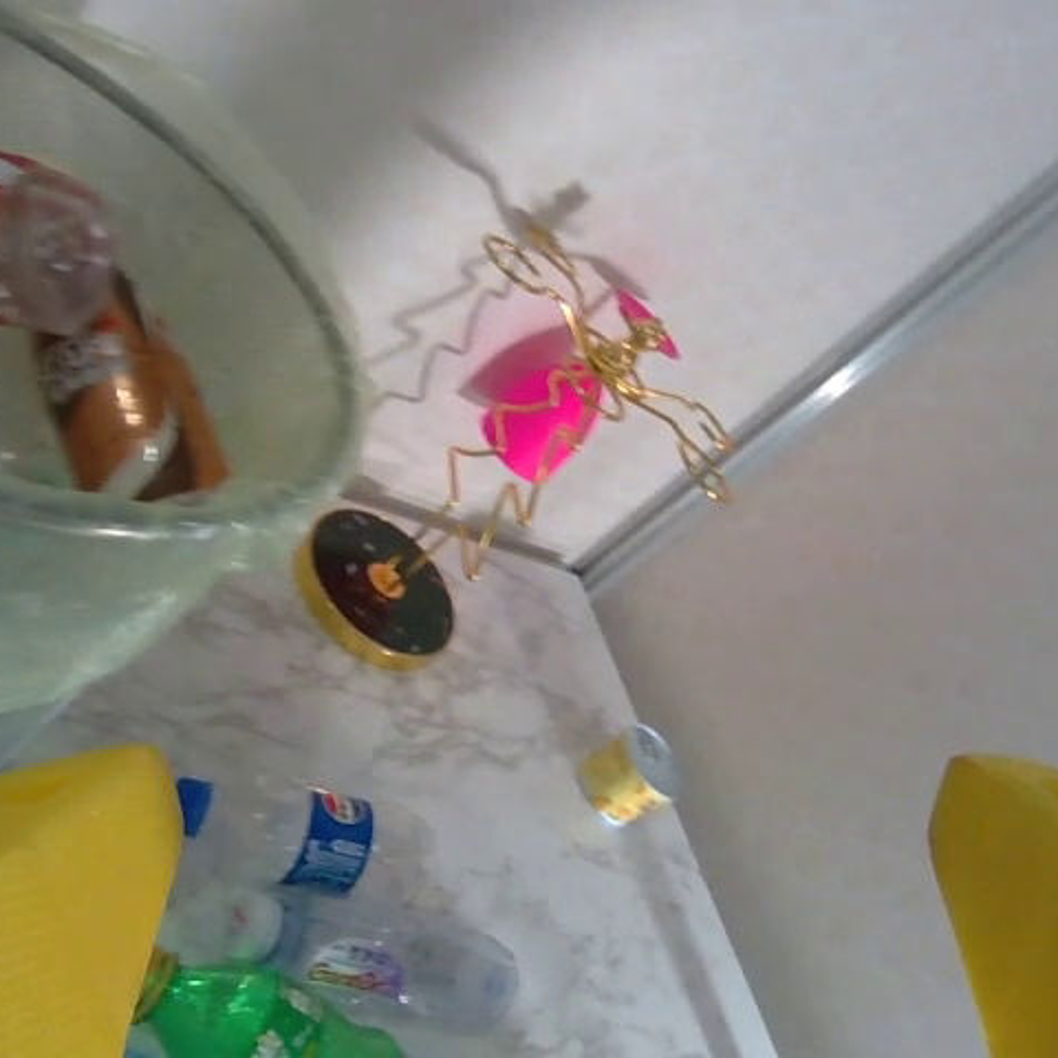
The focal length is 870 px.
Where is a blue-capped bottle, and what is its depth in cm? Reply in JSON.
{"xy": [256, 836], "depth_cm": 48.7}
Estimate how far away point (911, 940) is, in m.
0.77
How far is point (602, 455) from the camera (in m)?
0.93
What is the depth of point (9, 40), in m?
0.35
